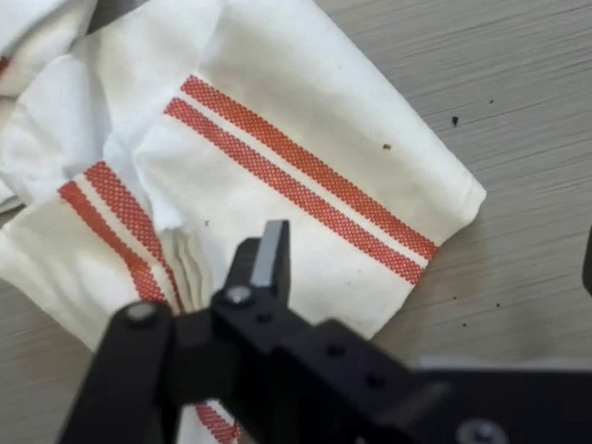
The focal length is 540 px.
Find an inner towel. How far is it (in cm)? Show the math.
Position in the image: (319, 98)
Opposite edges: (69, 331), (365, 56)
Size in pixels = sqrt((365 - 69)^2 + (331 - 56)^2) = 404 px
Real size ≈ 17.7 cm
Distance from the camera = focal length * real size / size in pixels = 540 * 17.7 / 404 = 23.7 cm
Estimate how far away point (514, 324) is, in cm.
26.9
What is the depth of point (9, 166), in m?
0.224
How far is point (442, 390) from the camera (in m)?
0.080
